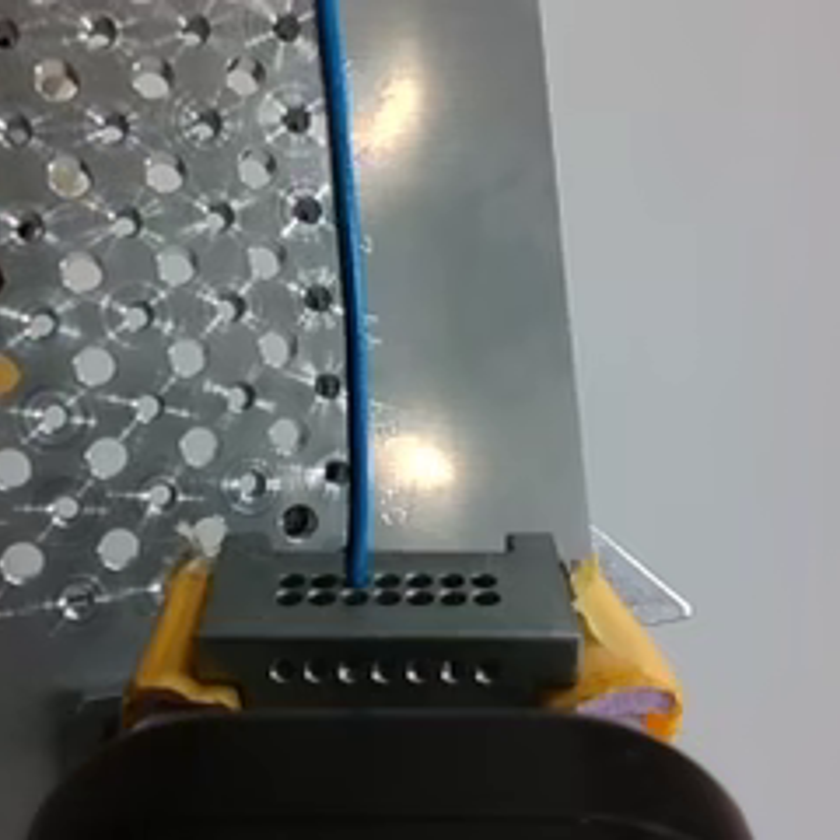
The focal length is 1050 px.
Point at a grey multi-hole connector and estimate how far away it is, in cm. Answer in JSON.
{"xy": [456, 638], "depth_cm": 10.9}
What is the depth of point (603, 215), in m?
0.28
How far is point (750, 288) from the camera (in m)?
0.29
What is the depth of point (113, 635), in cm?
22.8
